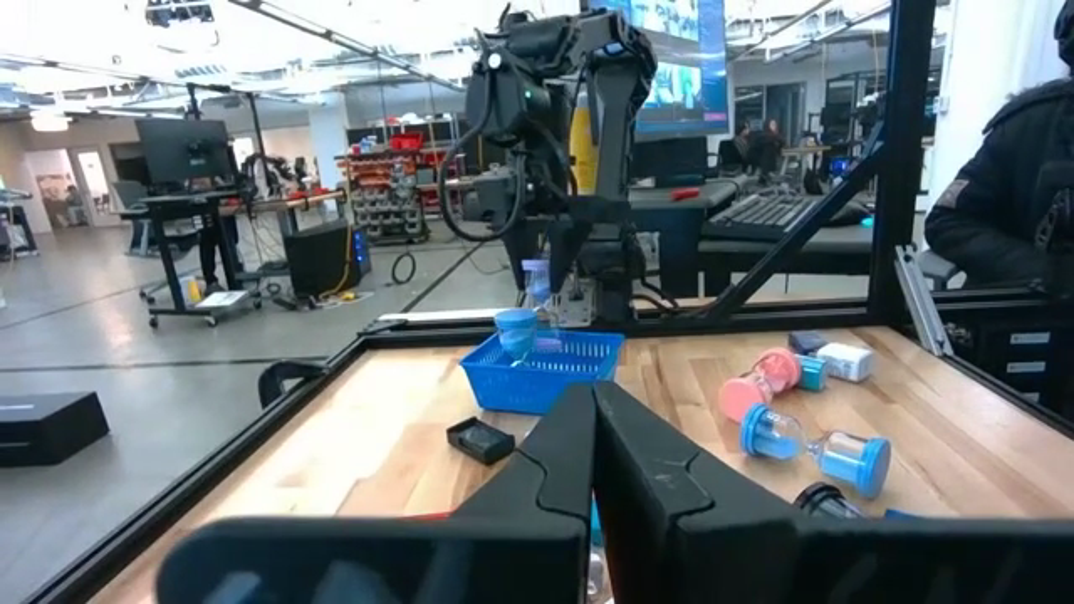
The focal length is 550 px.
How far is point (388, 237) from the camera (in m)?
5.727
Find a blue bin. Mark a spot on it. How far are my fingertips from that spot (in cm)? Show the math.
Where the fingertips would meet: pixel (592, 402), depth ≈ 11.0 cm
Blue bin: pixel (521, 388), depth ≈ 55.3 cm
Ahead = object depth − fingertip depth = 55.3 − 11.0 = 44.3 cm
Right of the fingertips ≈ -3.1 cm
Down from the fingertips ≈ 6.4 cm
Distance = √(ahead² + right² + down²) = √(44.3² + (-3.1)² + 6.4²) = 44.9 cm
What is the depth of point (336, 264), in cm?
446.5
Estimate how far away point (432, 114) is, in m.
5.204
